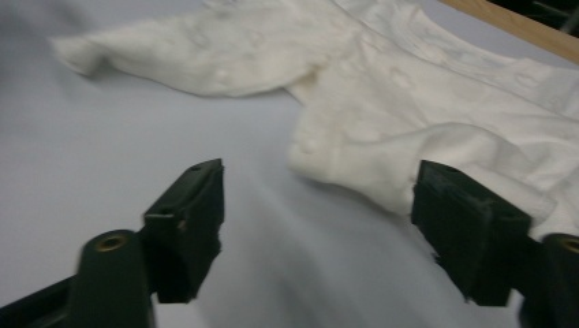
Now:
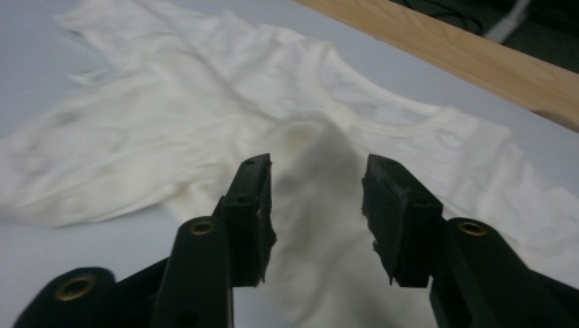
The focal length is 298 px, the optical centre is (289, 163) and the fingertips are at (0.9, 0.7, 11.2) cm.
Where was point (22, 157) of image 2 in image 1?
[192, 33]
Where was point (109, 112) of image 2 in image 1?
[251, 19]
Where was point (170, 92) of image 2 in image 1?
[295, 14]
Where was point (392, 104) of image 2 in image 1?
[475, 53]
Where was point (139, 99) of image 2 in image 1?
[271, 15]
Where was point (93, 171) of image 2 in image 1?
[240, 55]
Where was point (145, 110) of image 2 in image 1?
[277, 22]
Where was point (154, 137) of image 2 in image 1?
[286, 41]
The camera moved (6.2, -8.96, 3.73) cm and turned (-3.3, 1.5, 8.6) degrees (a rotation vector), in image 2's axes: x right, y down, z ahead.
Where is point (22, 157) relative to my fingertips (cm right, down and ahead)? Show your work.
Match in image 1: (192, 33)
Lens distortion: small
Without the rotation = (192, 33) rotated by (3.3, -1.5, -8.6) degrees = (160, 28)
Disparity in x = 160 - 22 = 138 px
Pixels from centre = 160 - 289 = -129 px
Depth = (focal length * move right - pixels from centre * move ahead) / disparity = (298 * 6.2 - (-129) * 3.73) / 138 = (1847.6 - (-481.17)) / 138 = 2328.77 / 138 = 16.9 cm
Right of the camera ≈ -15.3 cm
Down from the camera ≈ -0.3 cm
From the fingertips = (right, down, depth) - fingertips = (-15.3, -0.3, 16.9) - (0.9, 0.7, 11.2) = (-16.2, -1.0, 5.7) cm
Would the fingertips close on that exact spot? no
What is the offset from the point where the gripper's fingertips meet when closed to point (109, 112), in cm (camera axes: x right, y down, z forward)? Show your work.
Match in image 1: (251, 19)
Lens distortion: small
Without the rotation = (251, 19) rotated by (3.3, -1.5, -8.6) degrees = (219, 5)
Disparity in x = 219 - 109 = 110 px
Pixels from centre = 219 - 289 = -70 px
Depth = (focal length * move right - pixels from centre * move ahead) / disparity = (298 * 6.2 - (-70) * 3.73) / 110 = (1847.6 - (-261.1)) / 110 = 2108.7 / 110 = 19.2 cm
Right of the camera = (x - centre x) * depth / focal length = (109 - 289) * 19.2 / 298 = -11.6 cm
Down from the camera = (y - centre y) * depth / focal length = (112 - 163) * 19.2 / 298 = -3.3 cm
From the fingertips = (right, down, depth) - fingertips = (-11.6, -3.3, 19.2) - (0.9, 0.7, 11.2) = (-12.5, -4.0, 8.0) cm
Would the fingertips close on that exact spot? no
